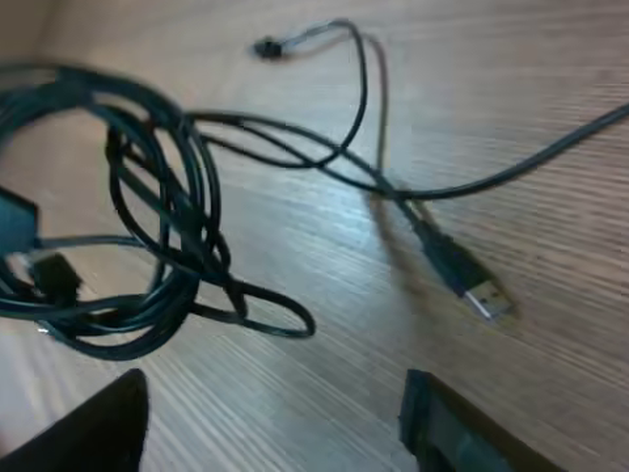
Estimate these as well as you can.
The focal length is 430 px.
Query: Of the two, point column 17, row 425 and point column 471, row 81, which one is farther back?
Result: point column 17, row 425
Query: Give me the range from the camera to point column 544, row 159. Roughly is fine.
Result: ~18cm
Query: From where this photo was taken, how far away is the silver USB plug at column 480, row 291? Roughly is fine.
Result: ~18cm
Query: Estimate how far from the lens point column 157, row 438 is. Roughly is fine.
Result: ~27cm
